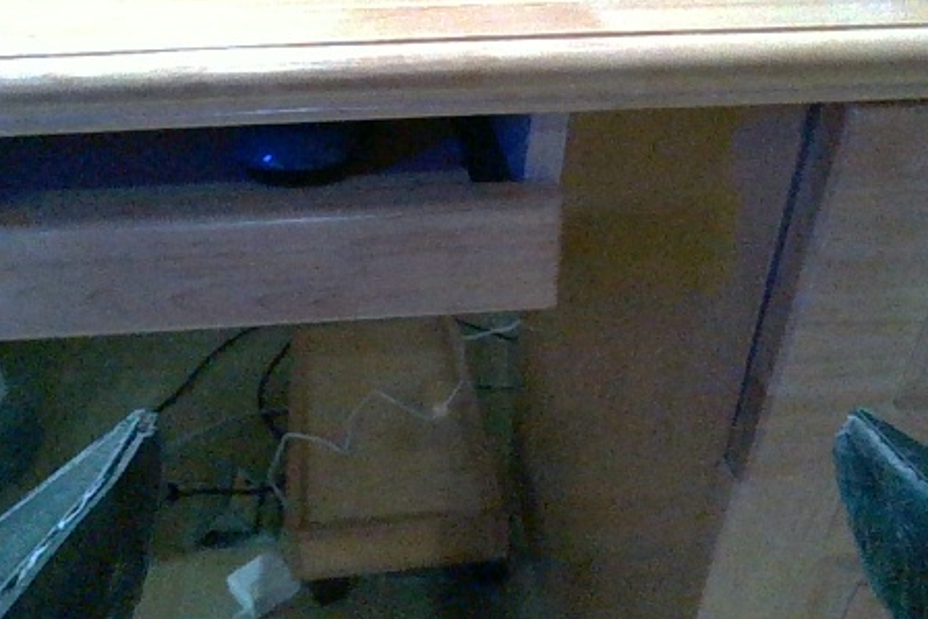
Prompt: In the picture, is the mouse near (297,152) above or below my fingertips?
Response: Above.

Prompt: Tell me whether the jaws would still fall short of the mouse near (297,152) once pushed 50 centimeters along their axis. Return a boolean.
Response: false

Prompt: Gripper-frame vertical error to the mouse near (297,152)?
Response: 4.4 centimeters down.

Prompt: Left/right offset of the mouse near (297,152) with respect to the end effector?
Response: 5.4 centimeters to the left.

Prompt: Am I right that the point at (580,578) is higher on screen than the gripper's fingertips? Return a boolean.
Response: False.

